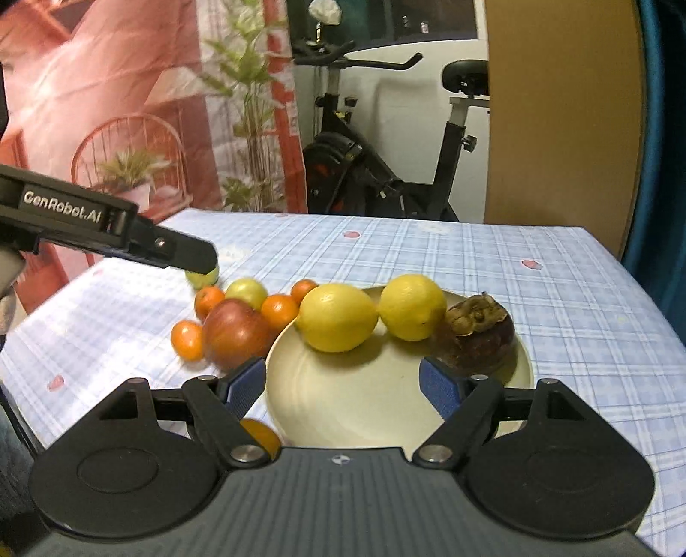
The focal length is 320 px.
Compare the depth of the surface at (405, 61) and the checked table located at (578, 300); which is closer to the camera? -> The checked table located at (578, 300) is closer.
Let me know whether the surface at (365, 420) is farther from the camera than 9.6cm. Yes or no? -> Yes
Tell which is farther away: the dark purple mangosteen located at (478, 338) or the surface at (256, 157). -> The surface at (256, 157) is the more distant one.
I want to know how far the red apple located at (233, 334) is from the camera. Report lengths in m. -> It's roughly 0.225m from the lens.
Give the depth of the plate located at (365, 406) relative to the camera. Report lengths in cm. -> Maybe 21.0cm.
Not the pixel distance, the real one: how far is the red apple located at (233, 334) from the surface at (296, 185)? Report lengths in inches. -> Estimated: 45.3in.
